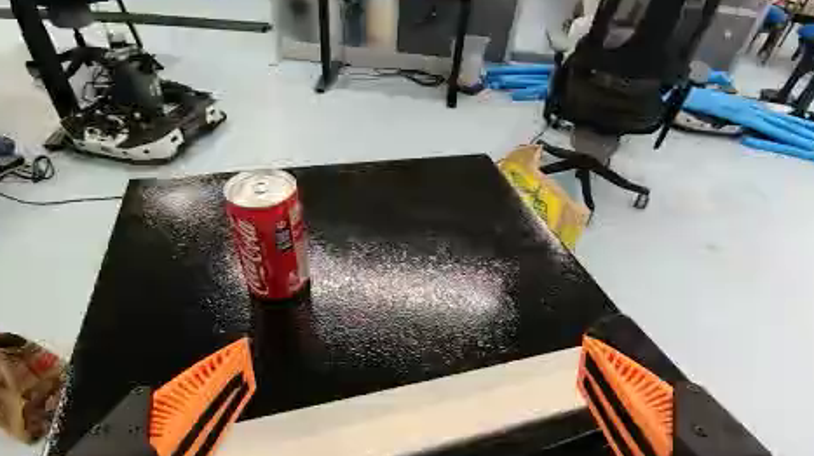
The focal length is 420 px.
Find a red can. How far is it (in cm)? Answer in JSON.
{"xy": [264, 199], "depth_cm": 31.4}
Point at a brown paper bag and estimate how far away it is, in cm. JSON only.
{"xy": [16, 376], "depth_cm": 88.7}
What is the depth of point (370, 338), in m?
0.35
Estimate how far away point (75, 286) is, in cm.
135.4
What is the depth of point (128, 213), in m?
0.46
